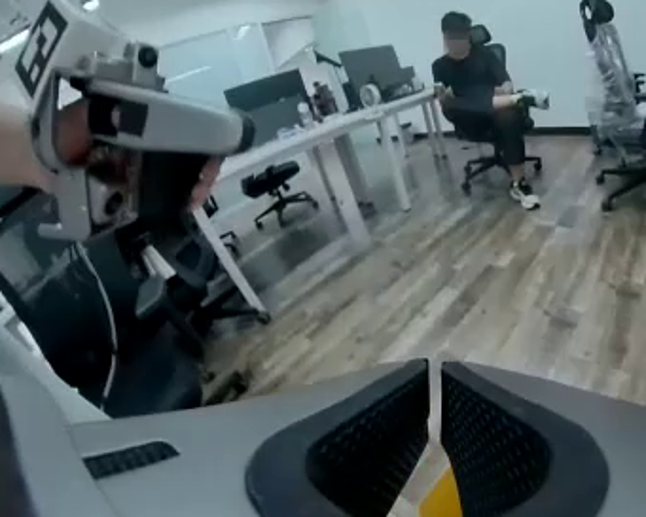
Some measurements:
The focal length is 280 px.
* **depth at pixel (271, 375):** 1.3 metres
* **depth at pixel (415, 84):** 2.3 metres
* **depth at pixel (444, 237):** 1.5 metres
